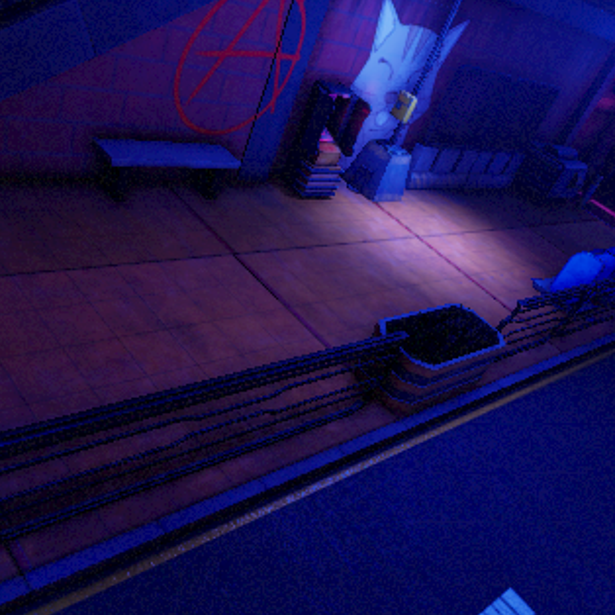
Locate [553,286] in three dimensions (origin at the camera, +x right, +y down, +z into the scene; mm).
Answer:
(5108, -315, 13618)

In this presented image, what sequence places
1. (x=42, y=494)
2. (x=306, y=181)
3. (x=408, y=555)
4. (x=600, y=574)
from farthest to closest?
(x=306, y=181) → (x=600, y=574) → (x=408, y=555) → (x=42, y=494)

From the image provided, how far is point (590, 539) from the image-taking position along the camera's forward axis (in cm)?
790

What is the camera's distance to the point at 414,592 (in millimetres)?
6122

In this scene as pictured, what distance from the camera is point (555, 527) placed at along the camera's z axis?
7829 mm

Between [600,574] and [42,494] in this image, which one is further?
[600,574]

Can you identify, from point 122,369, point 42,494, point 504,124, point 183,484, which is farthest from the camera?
point 504,124

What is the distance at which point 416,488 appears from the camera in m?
7.45

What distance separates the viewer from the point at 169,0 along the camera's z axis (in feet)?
31.3

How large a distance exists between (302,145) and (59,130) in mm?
4736

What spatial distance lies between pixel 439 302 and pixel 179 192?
16.3 ft

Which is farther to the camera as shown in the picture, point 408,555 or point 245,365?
point 245,365

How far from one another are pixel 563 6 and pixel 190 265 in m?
12.0

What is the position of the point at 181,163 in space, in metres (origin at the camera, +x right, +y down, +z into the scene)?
(-2.04, -2.21, 10.38)

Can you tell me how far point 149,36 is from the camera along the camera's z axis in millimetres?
9681

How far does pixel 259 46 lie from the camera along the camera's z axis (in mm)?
11083

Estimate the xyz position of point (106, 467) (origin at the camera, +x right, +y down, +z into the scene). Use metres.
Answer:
(-1.71, 1.37, 5.09)

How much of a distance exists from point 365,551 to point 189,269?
190 inches

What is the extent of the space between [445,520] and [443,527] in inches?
5.5

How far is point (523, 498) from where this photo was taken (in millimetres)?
8083

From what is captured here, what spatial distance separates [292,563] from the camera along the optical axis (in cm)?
586

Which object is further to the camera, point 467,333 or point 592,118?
point 592,118

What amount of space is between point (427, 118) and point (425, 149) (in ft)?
2.77
